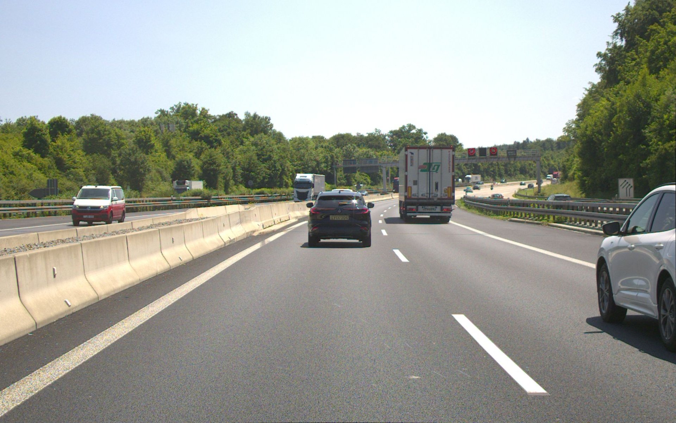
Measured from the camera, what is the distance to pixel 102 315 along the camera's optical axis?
15.0 meters

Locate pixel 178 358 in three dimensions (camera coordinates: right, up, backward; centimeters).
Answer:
(-144, -137, -1105)

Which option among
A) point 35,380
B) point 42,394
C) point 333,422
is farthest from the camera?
point 35,380

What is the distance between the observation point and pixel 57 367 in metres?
10.5

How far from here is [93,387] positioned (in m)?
9.37

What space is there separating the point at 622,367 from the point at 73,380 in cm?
478

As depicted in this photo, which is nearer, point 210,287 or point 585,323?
point 585,323

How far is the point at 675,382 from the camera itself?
9.97 metres

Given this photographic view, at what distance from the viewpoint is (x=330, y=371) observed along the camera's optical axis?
34.4ft

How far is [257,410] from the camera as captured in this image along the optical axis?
856 cm

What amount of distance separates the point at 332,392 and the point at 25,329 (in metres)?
4.54

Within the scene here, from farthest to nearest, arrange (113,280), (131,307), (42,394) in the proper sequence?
1. (113,280)
2. (131,307)
3. (42,394)

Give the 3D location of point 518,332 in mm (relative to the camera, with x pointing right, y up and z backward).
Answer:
(2037, -1381, -13419)

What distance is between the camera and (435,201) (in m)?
62.2

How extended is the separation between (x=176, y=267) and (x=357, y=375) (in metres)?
13.5

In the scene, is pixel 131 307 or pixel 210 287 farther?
pixel 210 287

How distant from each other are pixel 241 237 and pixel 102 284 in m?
18.7

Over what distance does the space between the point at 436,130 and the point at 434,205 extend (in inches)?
147

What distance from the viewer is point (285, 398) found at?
893 cm

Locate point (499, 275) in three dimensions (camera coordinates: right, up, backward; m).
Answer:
(3.09, -1.27, -22.75)

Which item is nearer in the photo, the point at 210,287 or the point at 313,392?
the point at 313,392

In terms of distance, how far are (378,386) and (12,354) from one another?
3784 mm

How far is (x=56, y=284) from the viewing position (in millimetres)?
14602
